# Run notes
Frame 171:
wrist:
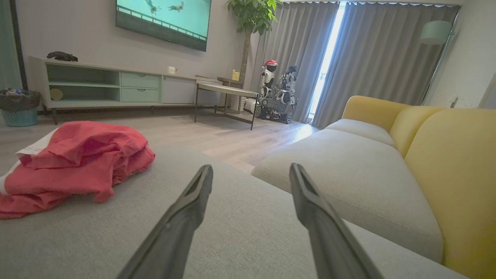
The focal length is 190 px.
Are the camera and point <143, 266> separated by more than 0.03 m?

yes

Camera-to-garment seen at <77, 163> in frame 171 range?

0.29 m

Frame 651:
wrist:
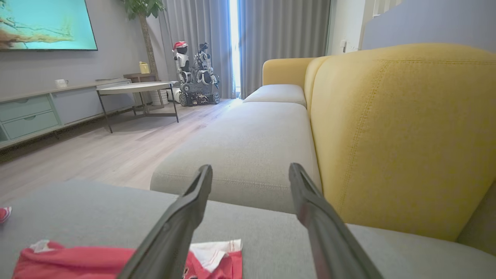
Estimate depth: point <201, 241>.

0.32 m

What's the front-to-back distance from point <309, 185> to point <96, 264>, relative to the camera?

0.14 m

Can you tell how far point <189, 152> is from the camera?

0.69 m

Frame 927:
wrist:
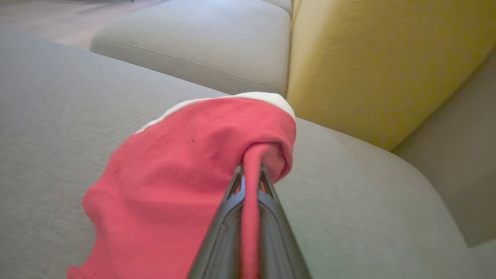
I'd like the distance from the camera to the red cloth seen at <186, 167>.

0.11 m

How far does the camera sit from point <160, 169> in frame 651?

0.64 m

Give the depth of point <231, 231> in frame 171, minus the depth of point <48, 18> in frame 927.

-0.94 m

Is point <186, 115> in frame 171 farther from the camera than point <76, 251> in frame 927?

yes

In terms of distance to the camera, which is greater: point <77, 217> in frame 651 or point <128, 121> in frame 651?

point <128, 121> in frame 651

